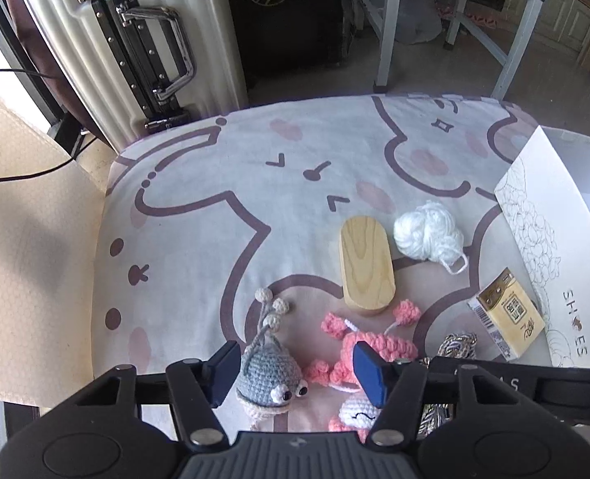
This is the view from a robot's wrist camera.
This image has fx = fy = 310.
The estimated depth of the white suitcase at (134,47) from the camera is 283 mm.
Taking the grey crochet fish at (271,373) as the reference, the printed cushion at (216,207) is farther away by 125 mm.
Judging by eye, the wooden oval block at (366,260) is 260 mm from the camera.
